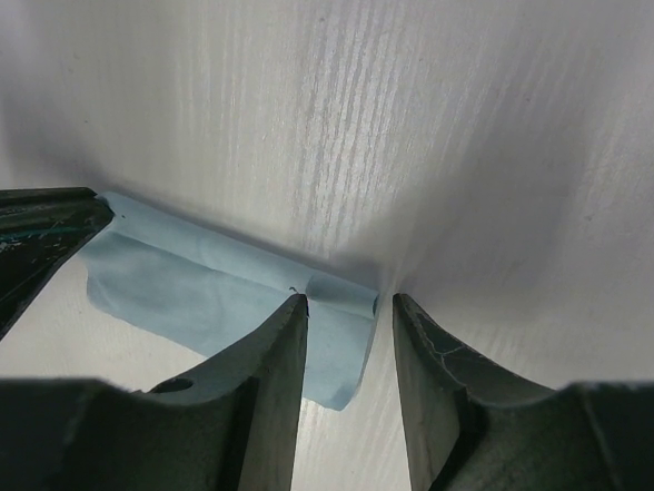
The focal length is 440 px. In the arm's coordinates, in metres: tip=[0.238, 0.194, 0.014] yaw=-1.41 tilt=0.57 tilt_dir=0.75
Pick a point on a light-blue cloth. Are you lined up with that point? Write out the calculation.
Light-blue cloth: pixel (184, 282)
Going straight down, the gripper lands at: (356, 294)
Error right in the picture ≈ -0.077 m
Error up in the picture ≈ -0.010 m, after correcting for the viewing angle (in raw pixels, the point is above the landing spot)
Picture right, in the arm's axes = (cos(yaw), sin(yaw)) = (cos(-1.41), sin(-1.41)) = (0.160, -0.987)
Picture up, in the arm's axes = (-sin(yaw), cos(yaw)) = (0.987, 0.160)
Move = error right * picture right + error up * picture up = -0.077 * (0.160, -0.987) + (-0.010) * (0.987, 0.160) = (-0.022, 0.074) m
New position = tip + move = (0.238, 0.194) + (-0.022, 0.074) = (0.216, 0.268) m
Distance to move = sqrt((-0.022)^2 + 0.074^2) = 0.077 m
Lined up (within 0.02 m)? 0.077 >= 0.02, so no
